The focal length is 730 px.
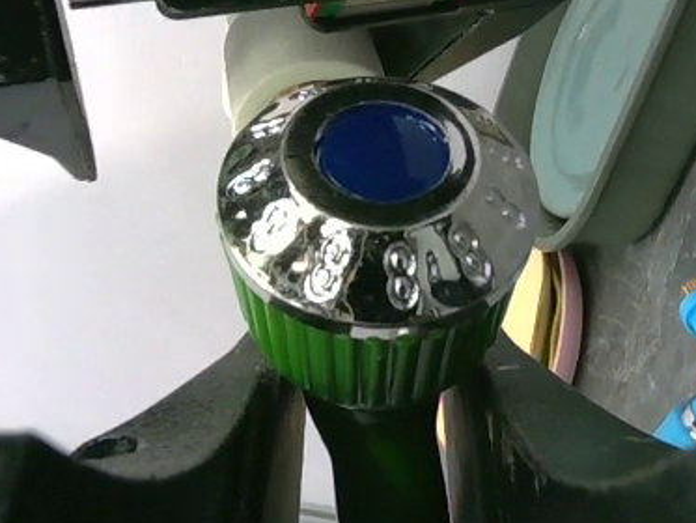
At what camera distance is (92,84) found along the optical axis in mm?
671

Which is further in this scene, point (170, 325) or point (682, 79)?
point (170, 325)

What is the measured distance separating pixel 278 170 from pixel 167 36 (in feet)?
1.994

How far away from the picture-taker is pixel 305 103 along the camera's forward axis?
9.5 centimetres

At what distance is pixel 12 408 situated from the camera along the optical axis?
2.843ft

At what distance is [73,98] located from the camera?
0.422 feet

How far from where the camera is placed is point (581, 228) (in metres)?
0.437

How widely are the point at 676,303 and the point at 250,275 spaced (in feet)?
1.272

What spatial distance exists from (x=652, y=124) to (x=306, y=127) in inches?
14.36

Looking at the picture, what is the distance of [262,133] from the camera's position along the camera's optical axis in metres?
0.094

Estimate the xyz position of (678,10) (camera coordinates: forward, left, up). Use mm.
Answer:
(369, -176, 133)

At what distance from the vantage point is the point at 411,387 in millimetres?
91

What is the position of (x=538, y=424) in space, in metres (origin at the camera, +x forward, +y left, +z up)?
(0.079, -0.020, -0.017)

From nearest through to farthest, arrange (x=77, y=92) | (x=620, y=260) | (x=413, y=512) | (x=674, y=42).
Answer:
(x=413, y=512) < (x=77, y=92) < (x=674, y=42) < (x=620, y=260)

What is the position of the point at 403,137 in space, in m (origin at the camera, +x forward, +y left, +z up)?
(0.092, -0.007, 0.016)

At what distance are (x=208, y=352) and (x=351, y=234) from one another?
0.758 m

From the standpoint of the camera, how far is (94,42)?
651 mm

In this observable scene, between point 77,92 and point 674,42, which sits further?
point 674,42

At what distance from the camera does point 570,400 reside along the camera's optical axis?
8.7 centimetres

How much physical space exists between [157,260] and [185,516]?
29.01 inches

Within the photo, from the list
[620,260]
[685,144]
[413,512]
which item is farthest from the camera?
[620,260]

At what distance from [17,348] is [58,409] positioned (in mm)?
91

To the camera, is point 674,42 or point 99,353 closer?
point 674,42
